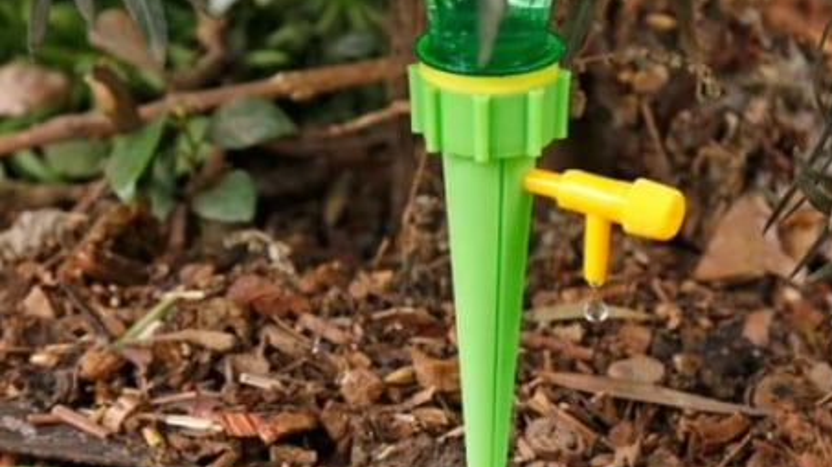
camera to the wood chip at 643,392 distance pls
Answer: 679 millimeters, roughly.
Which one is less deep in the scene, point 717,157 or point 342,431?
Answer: Looks like point 342,431.
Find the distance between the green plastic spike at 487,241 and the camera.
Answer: 590 millimeters or so.
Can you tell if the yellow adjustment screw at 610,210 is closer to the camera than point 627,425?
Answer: Yes.
